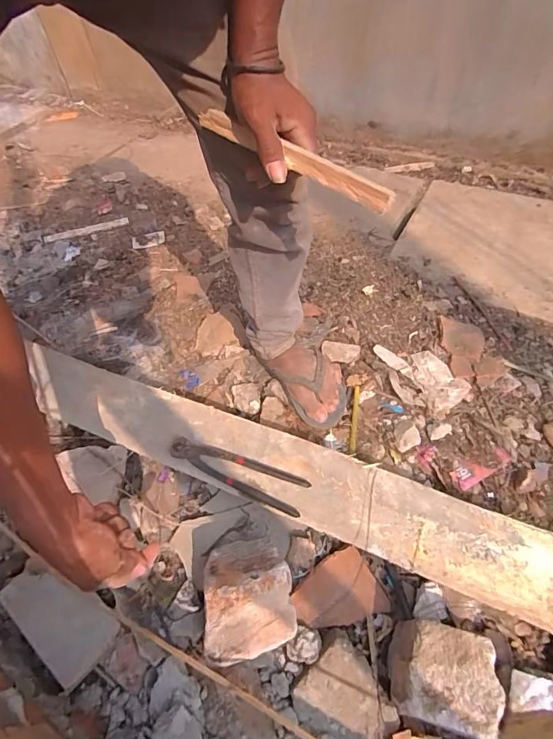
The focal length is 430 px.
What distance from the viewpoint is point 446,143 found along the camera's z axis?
4.667 feet

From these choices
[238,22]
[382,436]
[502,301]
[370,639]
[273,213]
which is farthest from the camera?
[502,301]

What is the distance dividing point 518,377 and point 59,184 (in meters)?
1.53

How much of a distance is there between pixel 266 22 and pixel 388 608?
0.73 metres

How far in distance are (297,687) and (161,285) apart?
0.84 metres

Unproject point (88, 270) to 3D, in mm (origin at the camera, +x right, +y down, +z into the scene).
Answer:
(-492, -261, 1114)

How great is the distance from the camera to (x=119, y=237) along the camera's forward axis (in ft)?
3.95

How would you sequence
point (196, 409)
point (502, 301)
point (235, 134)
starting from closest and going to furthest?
point (235, 134)
point (196, 409)
point (502, 301)

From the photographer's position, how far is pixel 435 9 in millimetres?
1156

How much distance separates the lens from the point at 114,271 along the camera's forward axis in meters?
1.11

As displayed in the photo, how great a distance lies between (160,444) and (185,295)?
1.463 ft

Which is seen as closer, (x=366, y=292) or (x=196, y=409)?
(x=196, y=409)

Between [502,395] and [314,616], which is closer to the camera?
[314,616]

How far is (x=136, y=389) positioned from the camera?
771mm

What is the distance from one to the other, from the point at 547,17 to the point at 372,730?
5.102 ft

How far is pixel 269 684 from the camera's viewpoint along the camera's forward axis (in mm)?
581

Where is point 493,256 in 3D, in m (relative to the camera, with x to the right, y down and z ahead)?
(0.563, -0.295, 1.118)

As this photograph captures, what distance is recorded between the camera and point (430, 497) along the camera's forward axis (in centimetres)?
63.0

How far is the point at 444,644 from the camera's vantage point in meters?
0.55

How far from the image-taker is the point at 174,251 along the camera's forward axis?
1.16 metres

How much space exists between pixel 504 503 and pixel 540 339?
418 mm

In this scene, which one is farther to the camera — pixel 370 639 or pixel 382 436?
pixel 382 436

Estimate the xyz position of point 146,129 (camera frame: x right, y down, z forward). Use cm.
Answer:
(-54.1, -100.0, 173.5)
